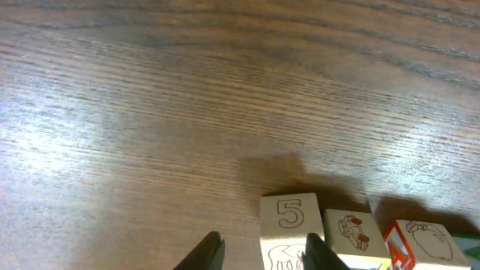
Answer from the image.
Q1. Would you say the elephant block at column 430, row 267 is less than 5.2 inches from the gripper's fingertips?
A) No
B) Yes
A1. B) Yes

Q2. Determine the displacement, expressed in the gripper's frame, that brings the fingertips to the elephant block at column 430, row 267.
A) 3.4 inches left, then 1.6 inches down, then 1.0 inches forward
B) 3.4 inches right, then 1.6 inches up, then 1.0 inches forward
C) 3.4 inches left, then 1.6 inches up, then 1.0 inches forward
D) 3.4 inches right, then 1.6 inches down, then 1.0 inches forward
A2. D) 3.4 inches right, then 1.6 inches down, then 1.0 inches forward

